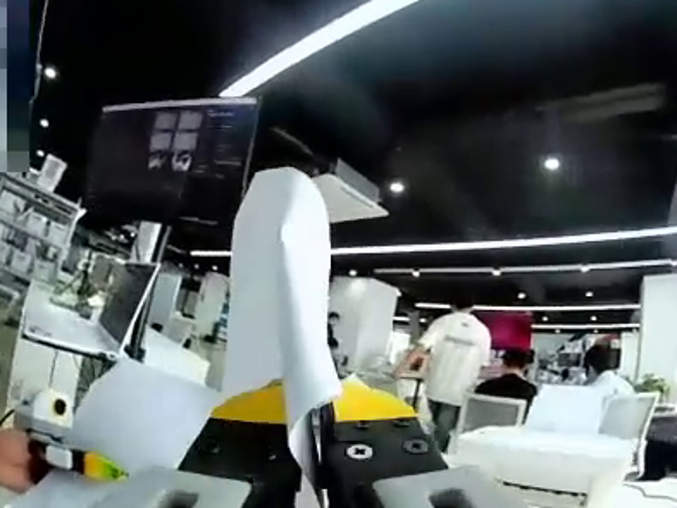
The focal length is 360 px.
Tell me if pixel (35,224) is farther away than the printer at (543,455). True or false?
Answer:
True.
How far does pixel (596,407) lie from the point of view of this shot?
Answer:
Approx. 0.76 metres.
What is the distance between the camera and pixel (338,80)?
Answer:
Approx. 2.51 metres.
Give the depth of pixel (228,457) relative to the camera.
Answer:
Approx. 0.07 metres.
